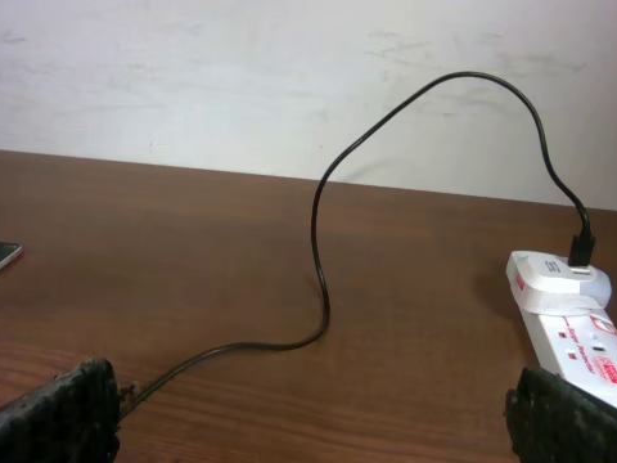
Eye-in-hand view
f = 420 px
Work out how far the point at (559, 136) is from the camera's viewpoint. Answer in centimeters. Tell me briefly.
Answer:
Seen from the camera, the point at (559, 136) lies at a depth of 54.6cm.
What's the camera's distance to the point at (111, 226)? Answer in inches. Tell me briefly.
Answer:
The point at (111, 226) lies at roughly 19.5in from the camera.
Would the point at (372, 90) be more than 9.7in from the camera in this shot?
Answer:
yes
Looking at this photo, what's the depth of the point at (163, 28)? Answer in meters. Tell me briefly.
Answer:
From the viewpoint of this photo, the point at (163, 28) is 0.564m away.
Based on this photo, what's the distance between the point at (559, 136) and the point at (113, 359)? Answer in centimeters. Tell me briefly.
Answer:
The distance from the point at (559, 136) to the point at (113, 359) is 58.0cm.
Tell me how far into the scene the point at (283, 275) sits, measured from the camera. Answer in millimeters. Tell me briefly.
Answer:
The distance from the camera to the point at (283, 275) is 420mm.
